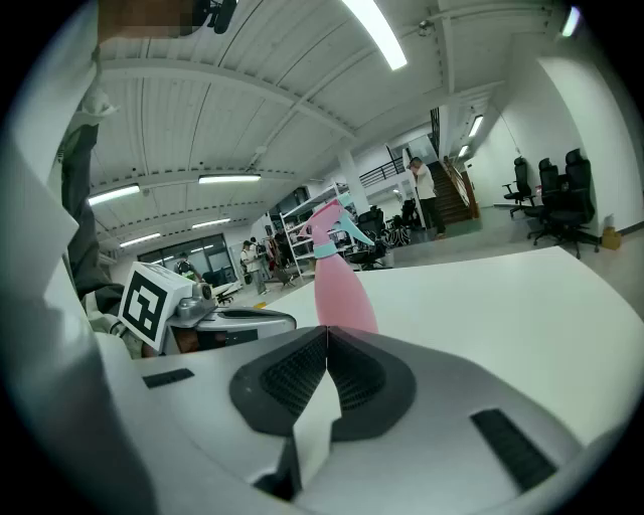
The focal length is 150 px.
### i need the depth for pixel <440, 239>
270.9 centimetres

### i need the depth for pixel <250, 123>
176.7 centimetres

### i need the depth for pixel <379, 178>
440.9 centimetres

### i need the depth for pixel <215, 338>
12.4 centimetres

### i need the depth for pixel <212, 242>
460.9 centimetres

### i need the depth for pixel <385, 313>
30.4 centimetres

